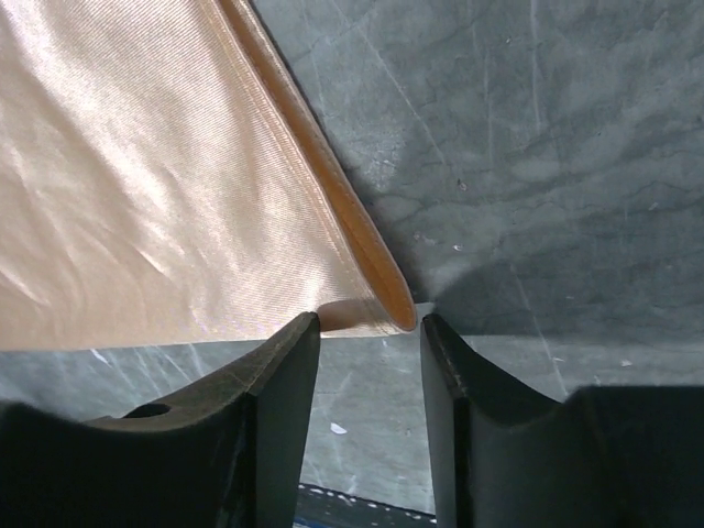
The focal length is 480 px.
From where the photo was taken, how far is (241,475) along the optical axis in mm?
74

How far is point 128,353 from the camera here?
0.963ft

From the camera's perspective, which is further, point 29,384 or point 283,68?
point 29,384

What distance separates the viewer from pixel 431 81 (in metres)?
0.10

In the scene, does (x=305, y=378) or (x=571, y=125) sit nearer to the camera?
(x=571, y=125)

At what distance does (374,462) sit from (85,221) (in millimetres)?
173

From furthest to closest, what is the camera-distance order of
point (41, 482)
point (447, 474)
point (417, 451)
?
point (417, 451) > point (447, 474) > point (41, 482)

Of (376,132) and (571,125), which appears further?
(376,132)

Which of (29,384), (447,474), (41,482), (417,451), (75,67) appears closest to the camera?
(41,482)

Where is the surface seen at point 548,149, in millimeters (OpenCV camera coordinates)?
(41, -24, 97)

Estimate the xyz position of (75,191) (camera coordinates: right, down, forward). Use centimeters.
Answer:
(-10.5, -2.7, 18.9)

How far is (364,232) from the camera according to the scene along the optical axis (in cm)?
13.3

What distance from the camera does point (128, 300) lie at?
22.9 cm

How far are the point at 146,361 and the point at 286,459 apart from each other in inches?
8.37

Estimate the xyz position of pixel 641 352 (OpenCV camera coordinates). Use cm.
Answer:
(7.7, 2.3, 12.0)

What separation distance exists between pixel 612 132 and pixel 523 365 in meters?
0.08

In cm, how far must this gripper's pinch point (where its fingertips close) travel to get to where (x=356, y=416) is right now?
8.5

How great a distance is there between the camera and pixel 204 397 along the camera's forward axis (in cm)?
8.4

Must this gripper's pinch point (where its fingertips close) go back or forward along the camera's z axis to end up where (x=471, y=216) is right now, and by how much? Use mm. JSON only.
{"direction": "back", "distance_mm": 32}

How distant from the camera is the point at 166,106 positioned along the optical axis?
0.14m

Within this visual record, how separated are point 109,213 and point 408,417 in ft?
0.47

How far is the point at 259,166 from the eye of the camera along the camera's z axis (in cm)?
13.4

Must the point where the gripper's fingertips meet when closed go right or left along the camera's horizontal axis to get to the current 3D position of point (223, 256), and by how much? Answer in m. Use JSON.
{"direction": "left", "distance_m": 0.050}

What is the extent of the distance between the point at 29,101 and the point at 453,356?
0.530 ft

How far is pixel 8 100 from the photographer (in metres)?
0.17

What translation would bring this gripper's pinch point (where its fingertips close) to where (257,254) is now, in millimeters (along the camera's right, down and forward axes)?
(-37, -21, 10)
